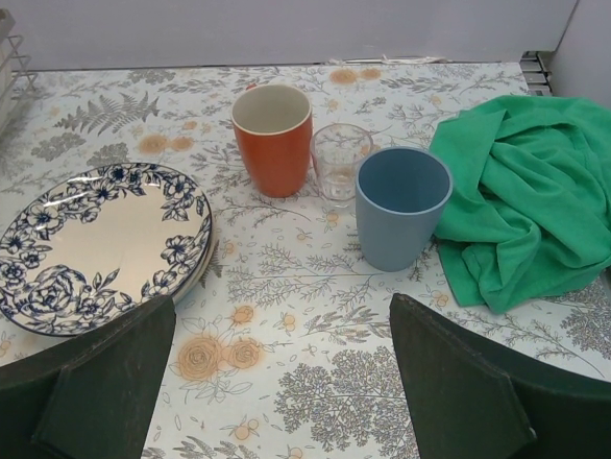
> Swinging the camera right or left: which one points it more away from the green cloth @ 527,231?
left
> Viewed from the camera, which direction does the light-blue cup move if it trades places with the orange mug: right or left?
left
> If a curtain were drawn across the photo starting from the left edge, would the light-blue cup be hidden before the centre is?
no
